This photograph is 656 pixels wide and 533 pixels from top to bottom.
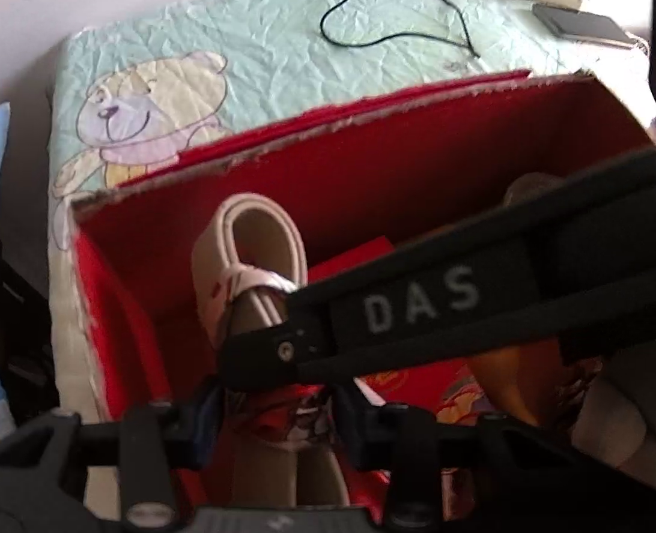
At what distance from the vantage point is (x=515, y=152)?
0.864ft

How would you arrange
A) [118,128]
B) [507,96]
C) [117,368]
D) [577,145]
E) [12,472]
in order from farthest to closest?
1. [118,128]
2. [577,145]
3. [507,96]
4. [117,368]
5. [12,472]

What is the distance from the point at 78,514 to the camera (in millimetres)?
52

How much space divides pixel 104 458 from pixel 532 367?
0.810 feet

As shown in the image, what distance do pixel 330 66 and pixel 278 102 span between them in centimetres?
7.3

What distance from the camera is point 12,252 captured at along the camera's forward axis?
0.635 metres

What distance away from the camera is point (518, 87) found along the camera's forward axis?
207 millimetres

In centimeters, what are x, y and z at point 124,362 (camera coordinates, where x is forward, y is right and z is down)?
(15.5, -7.6, 3.6)

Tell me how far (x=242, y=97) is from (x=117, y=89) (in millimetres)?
129

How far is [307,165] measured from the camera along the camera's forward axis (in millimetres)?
194

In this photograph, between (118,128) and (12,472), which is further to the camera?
(118,128)

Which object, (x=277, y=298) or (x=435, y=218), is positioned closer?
(x=277, y=298)

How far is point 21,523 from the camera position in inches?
1.83

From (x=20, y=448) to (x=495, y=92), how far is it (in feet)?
0.769

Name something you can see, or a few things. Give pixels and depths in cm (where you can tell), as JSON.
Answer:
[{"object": "strap", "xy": [264, 261]}, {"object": "pale green bear-print cover", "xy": [270, 33], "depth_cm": 42.3}]

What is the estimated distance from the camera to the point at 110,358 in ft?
0.454

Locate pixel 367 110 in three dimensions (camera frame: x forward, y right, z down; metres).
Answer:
(0.186, 0.018, -0.067)

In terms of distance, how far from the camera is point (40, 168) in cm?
56.5
